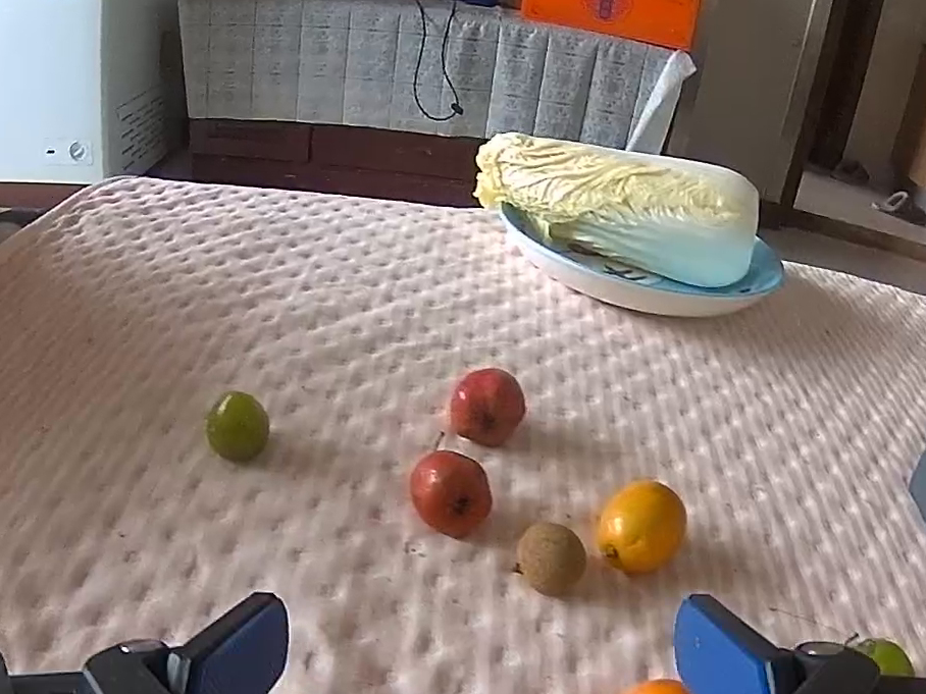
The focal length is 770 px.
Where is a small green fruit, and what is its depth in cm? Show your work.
Pixel: (239, 427)
Edge pixels: (237, 391), (237, 462)
Size in pixels = 462 - 391 = 71 px
Real size: about 2.9 cm
Distance from the camera = focal length * real size / size in pixels = 770 * 2.9 / 71 = 31.5 cm
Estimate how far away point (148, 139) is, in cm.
174.3
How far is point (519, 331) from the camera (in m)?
0.431
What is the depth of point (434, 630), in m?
0.253
